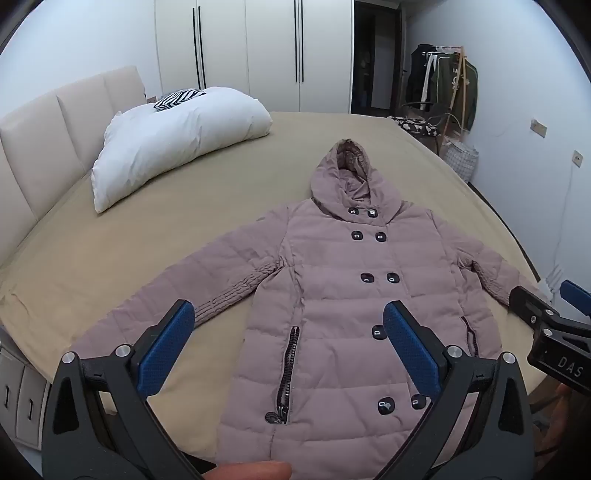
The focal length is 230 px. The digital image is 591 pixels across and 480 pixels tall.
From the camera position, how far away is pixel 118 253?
499 mm

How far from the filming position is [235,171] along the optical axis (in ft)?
2.64

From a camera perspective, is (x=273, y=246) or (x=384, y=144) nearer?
(x=273, y=246)

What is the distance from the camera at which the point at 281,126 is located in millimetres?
1197

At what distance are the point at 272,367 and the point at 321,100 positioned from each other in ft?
7.75

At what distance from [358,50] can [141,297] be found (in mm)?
5230

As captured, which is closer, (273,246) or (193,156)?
(273,246)

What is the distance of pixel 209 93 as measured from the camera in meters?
0.92

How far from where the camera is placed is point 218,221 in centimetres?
59.7

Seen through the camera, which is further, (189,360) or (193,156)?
(193,156)

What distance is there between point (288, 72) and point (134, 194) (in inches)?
74.93

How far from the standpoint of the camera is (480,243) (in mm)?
478

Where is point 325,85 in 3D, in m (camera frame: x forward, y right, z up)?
(1.904, 0.330, 1.535)

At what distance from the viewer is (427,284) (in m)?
0.40

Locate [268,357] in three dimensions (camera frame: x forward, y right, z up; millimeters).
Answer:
(313, -36, -181)

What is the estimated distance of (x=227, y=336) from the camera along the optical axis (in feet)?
1.19

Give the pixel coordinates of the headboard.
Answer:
(55, 122)

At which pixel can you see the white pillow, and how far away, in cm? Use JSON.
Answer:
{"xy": [177, 140], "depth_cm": 74.7}
